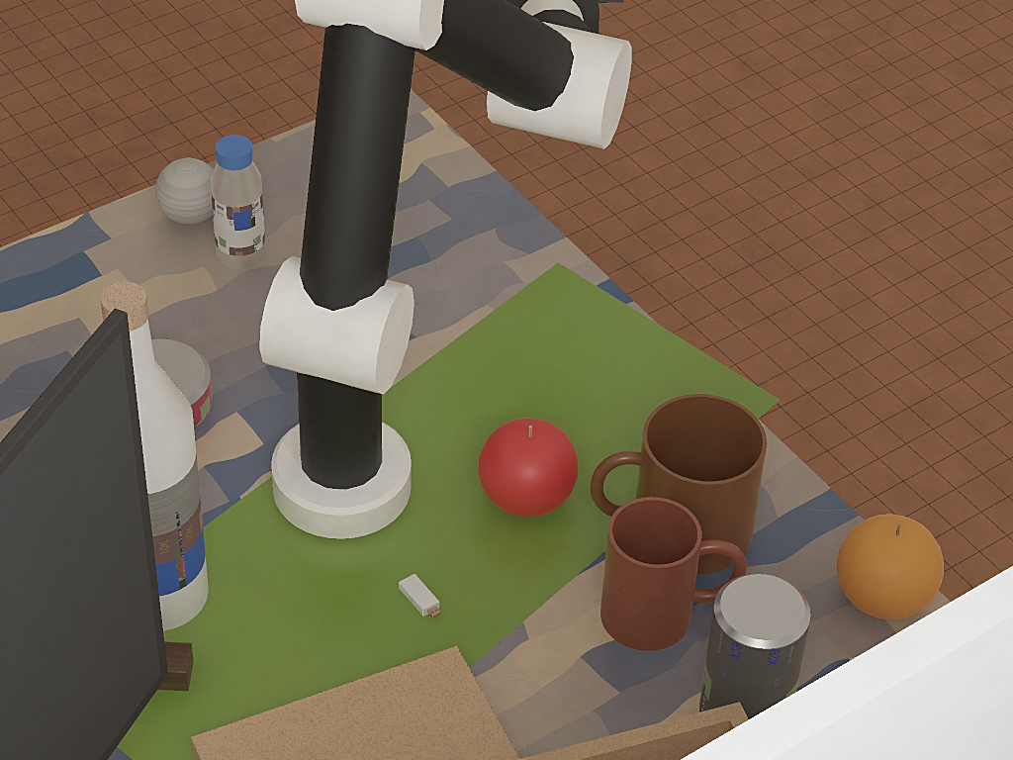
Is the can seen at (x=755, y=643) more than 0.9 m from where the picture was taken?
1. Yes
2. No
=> 1
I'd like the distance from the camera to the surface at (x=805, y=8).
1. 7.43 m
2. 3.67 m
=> 2
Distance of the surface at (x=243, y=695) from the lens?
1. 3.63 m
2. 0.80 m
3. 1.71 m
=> 3
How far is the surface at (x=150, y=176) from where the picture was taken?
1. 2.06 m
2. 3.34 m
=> 2
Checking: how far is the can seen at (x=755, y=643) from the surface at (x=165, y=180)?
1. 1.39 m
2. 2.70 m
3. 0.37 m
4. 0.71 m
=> 4
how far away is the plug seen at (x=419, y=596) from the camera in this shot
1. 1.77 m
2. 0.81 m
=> 1
